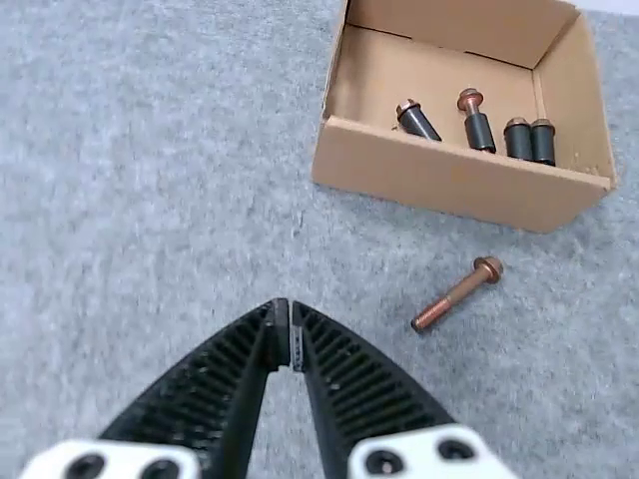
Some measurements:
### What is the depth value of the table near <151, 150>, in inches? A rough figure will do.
12 in.

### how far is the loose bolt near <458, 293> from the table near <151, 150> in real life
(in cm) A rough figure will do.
22 cm.

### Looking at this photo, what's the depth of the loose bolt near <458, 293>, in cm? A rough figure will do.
27 cm.

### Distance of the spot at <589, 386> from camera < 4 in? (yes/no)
No.

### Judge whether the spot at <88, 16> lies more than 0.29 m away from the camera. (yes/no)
Yes.

